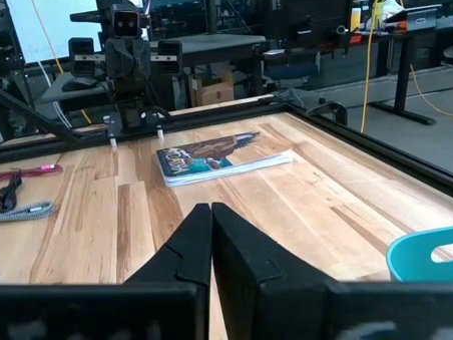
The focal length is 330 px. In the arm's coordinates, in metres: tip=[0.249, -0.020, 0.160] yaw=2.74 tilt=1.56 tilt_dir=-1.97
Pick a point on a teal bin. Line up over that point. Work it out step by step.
Teal bin: at (411, 265)
Going straight down, the gripper lands: below the picture
Error right in the picture ≈ 0.145 m
Error up in the picture ≈ 0.101 m
Picture right, in the arm's axes = (cos(yaw), sin(yaw)) = (cos(2.74), sin(2.74)) = (-0.920, 0.391)
Picture up, in the arm's axes = (-sin(yaw), cos(yaw)) = (-0.391, -0.920)
Move = error right · picture right + error up · picture up = 0.145 · (-0.920, 0.391) + 0.101 · (-0.391, -0.920) = (-0.173, -0.036) m
Goal = tip + move = (0.249, -0.020) + (-0.173, -0.036) = (0.076, -0.056) m
Length of the move = √((-0.173)² + (-0.036)²) = 0.177 m
Lined up before moving (within 0.02 m)? 0.177 ≥ 0.02, so no
